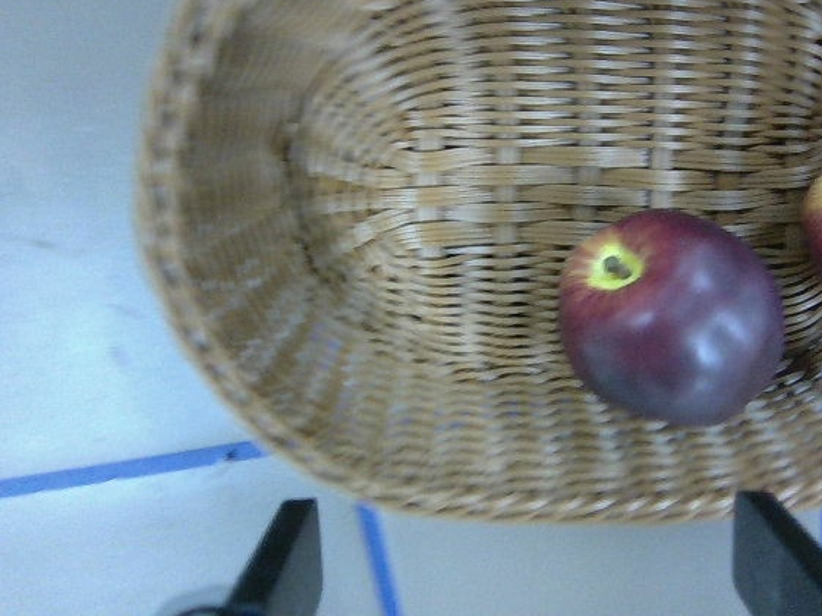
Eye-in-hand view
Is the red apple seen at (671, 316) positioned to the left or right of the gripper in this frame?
right
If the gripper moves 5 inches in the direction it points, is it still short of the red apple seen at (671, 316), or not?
no
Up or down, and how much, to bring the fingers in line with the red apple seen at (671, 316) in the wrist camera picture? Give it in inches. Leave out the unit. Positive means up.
1.3
